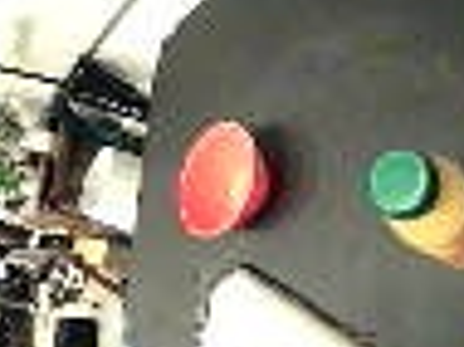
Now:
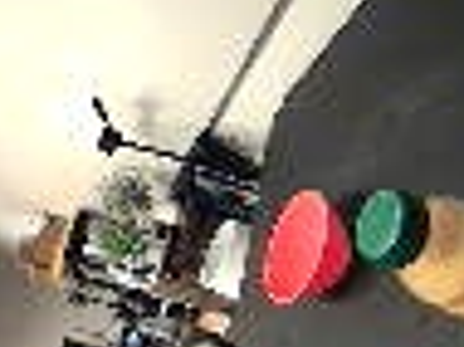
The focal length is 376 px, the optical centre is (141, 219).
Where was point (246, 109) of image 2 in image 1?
[131, 35]
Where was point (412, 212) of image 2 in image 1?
[433, 176]
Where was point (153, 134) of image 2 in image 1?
[30, 57]
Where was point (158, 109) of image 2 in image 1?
[34, 31]
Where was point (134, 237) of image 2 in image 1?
[8, 169]
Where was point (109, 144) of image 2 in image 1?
out of view
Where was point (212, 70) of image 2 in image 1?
out of view
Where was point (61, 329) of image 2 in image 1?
out of view
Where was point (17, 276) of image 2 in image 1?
out of view
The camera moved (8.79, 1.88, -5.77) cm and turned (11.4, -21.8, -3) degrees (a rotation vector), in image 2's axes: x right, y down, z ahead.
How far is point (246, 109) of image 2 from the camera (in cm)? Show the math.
Match in image 1: (131, 35)
Lens distortion: too large to triangulate
Depth by eye ~ 120.3 cm
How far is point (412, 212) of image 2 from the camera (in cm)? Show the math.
Match in image 1: (433, 176)
Lens distortion: too large to triangulate
Depth by eye ~ 16.8 cm
